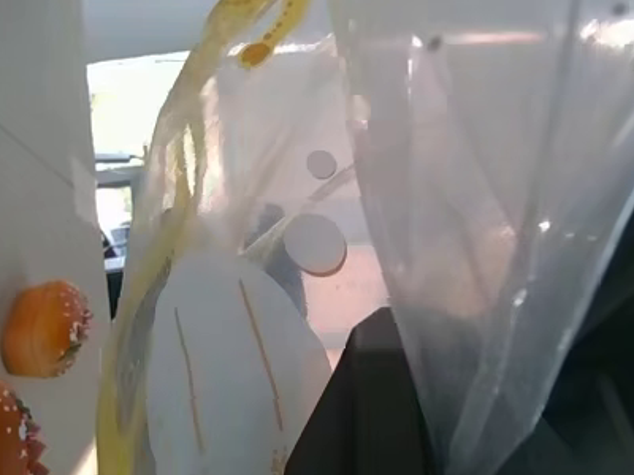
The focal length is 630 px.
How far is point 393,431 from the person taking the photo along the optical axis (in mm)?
63

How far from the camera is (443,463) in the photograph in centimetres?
6.5

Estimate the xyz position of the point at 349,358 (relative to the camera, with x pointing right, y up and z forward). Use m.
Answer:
(0.004, -0.015, 0.075)

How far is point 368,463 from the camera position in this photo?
0.061 meters

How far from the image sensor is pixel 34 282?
1.459 ft

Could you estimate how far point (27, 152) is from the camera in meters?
0.477

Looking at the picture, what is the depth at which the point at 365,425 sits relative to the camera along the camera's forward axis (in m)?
0.065

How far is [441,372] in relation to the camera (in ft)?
0.233

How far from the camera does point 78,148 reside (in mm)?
636

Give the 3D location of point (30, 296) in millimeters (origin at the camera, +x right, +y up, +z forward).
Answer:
(-177, -37, 394)

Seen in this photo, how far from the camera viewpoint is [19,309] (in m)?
0.387
